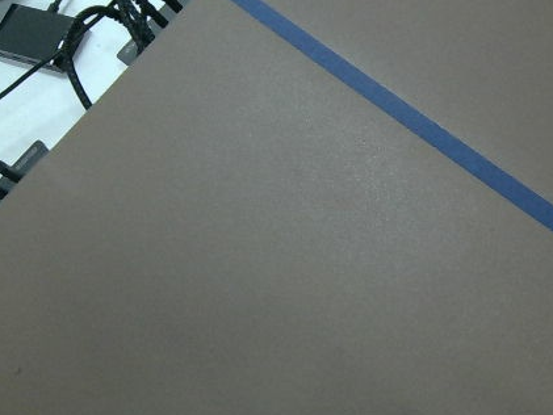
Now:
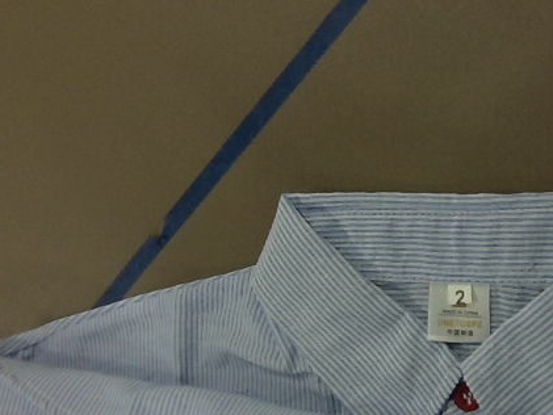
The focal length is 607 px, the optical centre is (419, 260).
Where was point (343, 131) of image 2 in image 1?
out of view
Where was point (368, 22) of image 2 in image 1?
out of view
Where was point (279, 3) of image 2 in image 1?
out of view
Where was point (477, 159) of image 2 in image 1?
out of view
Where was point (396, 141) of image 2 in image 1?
out of view
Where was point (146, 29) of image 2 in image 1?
out of view
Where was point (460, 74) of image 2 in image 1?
out of view
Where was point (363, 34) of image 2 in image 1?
out of view
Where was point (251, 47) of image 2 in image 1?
out of view
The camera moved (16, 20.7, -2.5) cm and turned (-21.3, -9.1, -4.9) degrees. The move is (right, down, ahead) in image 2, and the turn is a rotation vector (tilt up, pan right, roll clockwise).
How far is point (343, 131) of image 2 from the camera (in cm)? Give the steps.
Match in image 1: out of view, so can't triangulate
Depth by eye ≈ 26.3 cm
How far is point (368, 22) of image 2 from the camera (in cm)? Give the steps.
Match in image 1: out of view, so can't triangulate
Depth by eye ≈ 25.8 cm
